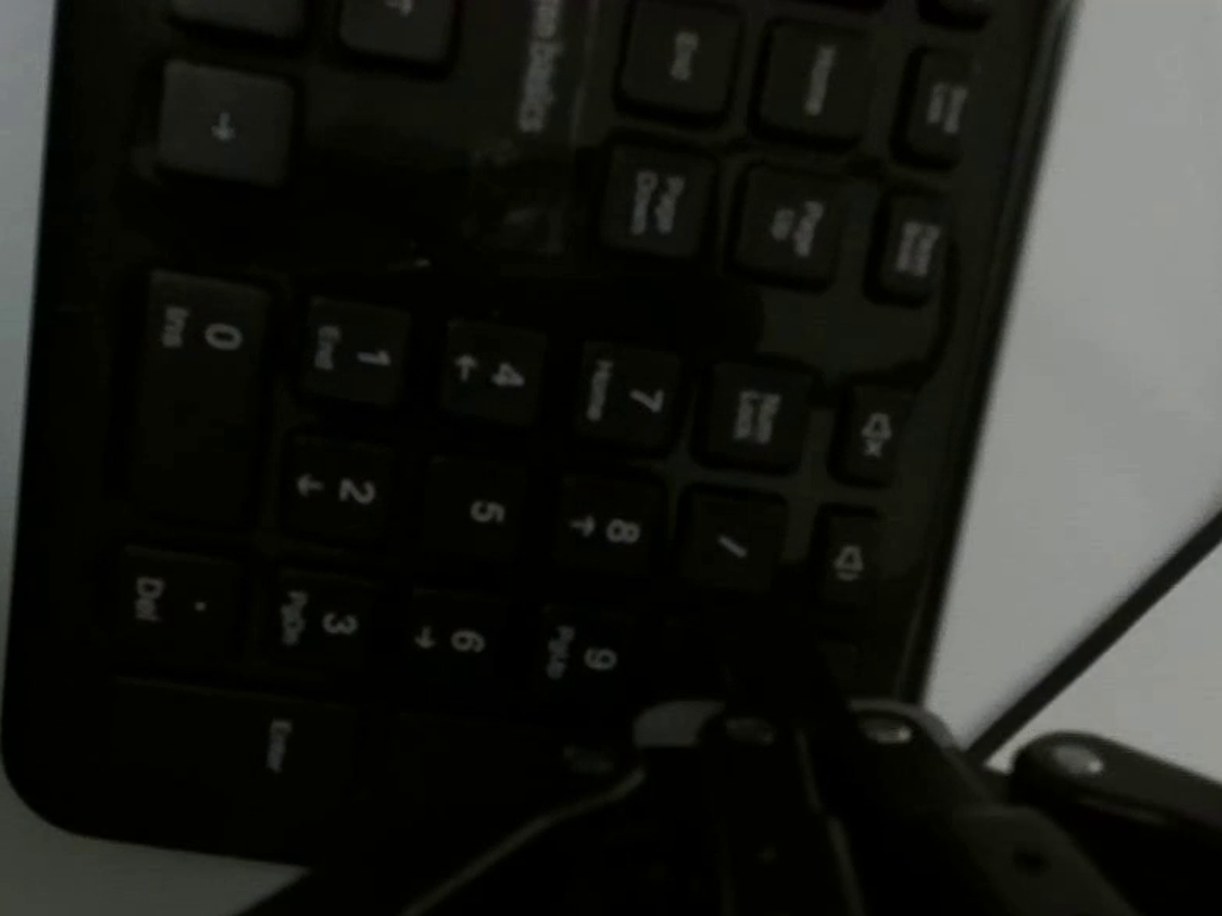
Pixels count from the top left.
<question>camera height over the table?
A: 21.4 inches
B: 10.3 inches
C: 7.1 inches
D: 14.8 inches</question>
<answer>C</answer>
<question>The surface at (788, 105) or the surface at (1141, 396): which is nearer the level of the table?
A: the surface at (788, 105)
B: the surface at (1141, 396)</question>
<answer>B</answer>
